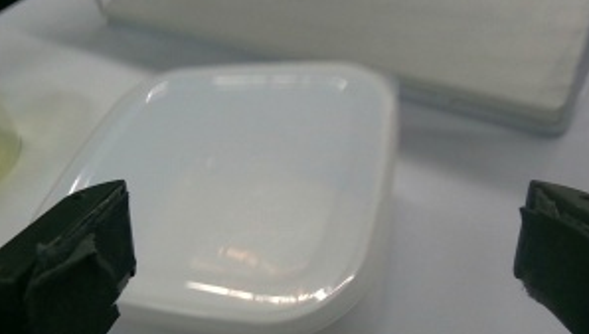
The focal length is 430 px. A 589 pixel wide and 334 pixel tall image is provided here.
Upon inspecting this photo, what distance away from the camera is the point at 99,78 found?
0.34 meters

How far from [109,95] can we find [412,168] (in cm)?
23.2

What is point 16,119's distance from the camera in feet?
1.08

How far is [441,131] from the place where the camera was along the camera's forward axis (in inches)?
9.05

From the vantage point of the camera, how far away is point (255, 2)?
340mm

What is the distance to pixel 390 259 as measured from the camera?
0.618ft

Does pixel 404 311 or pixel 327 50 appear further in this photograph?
pixel 327 50

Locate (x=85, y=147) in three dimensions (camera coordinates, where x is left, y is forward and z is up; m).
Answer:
(0.089, 0.182, 0.009)

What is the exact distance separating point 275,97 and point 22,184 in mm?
200

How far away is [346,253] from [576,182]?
5.24 inches

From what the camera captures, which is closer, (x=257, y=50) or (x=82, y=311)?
(x=82, y=311)

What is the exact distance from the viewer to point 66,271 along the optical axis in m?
0.07

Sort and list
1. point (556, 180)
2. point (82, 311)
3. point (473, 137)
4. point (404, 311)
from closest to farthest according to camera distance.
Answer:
point (82, 311) → point (404, 311) → point (556, 180) → point (473, 137)

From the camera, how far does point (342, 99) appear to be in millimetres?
166

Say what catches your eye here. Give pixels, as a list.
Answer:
- white dish (253, 194)

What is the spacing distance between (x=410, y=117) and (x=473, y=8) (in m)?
0.09

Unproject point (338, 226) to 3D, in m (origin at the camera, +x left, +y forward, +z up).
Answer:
(-0.013, 0.129, -0.018)

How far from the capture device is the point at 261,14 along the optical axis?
32.5cm
